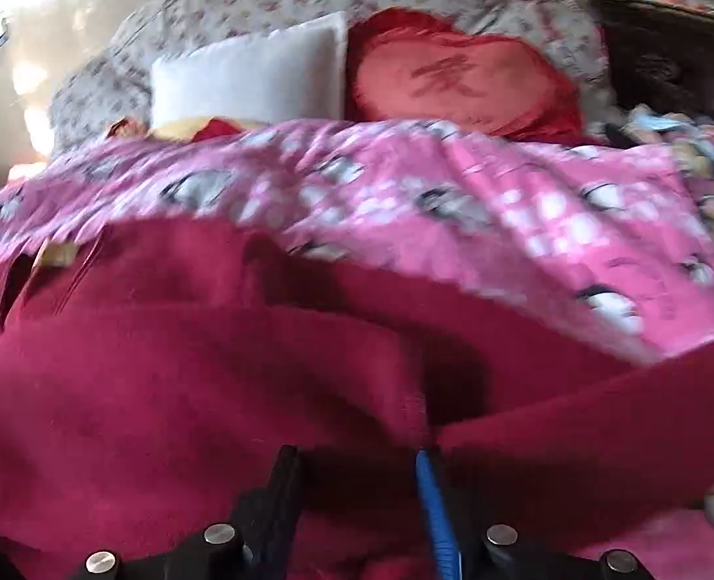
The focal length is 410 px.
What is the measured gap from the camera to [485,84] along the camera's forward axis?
0.586 meters

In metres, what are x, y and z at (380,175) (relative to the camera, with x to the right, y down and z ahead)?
(0.018, -0.088, 0.303)

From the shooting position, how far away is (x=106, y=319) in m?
0.145

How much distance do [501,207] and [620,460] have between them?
0.209 metres

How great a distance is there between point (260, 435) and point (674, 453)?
15.0 centimetres

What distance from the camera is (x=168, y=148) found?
0.428m

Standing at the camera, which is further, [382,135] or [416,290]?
[382,135]

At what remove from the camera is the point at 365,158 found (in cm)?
33.2

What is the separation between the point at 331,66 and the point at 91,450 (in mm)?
722

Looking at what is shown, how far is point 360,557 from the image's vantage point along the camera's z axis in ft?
0.322

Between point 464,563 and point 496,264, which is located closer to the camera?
point 464,563

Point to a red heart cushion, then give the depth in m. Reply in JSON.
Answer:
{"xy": [460, 81], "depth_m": 0.602}

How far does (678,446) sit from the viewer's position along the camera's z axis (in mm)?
108

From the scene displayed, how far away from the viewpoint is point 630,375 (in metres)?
0.123

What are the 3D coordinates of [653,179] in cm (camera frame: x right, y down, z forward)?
(32.5, -13.8, 35.0)

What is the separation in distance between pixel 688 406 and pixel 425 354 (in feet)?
0.365

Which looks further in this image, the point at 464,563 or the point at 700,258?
the point at 700,258

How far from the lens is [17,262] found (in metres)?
0.226
